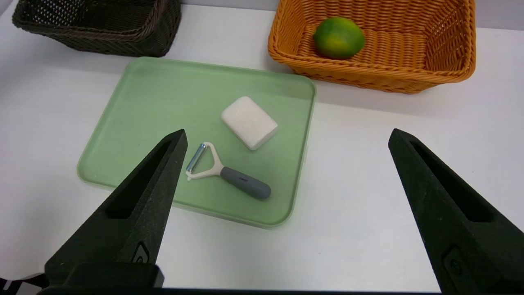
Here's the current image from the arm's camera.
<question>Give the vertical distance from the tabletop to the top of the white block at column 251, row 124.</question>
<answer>0.030 meters</answer>
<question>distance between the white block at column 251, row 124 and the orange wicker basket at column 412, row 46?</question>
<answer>0.324 meters</answer>
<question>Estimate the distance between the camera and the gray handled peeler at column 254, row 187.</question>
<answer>0.398 meters</answer>
